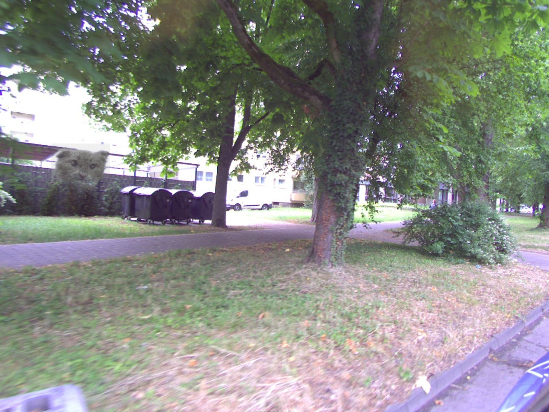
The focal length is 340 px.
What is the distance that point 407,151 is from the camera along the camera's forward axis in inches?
306

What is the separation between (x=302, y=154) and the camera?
6.40 metres

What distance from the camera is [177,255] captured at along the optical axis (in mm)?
6992

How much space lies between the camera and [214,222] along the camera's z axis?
13015 mm

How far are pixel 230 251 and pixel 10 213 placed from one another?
10.9 meters

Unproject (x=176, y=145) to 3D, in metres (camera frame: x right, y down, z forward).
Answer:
(-3.80, -2.26, 13.05)

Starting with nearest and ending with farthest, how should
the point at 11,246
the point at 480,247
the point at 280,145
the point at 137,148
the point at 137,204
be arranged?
the point at 11,246 → the point at 480,247 → the point at 280,145 → the point at 137,148 → the point at 137,204

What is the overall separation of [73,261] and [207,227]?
678 cm

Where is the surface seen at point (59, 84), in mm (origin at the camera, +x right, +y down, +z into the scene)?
(-1653, -894, 2560)

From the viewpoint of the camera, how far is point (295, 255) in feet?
24.7

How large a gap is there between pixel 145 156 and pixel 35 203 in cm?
568

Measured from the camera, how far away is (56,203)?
1407cm

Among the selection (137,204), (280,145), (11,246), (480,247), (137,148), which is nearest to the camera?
(11,246)

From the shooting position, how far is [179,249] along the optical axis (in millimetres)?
7324

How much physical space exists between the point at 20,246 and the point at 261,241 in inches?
232

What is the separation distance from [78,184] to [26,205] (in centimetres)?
217

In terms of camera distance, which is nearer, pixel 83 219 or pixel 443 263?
pixel 443 263

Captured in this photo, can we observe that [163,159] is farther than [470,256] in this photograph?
Yes

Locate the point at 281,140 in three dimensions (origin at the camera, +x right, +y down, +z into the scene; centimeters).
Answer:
(20, -189, 1017)

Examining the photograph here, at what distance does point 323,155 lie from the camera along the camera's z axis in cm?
555

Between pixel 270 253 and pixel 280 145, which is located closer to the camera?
pixel 270 253

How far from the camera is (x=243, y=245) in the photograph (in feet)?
29.3

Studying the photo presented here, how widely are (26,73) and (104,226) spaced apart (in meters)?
9.78
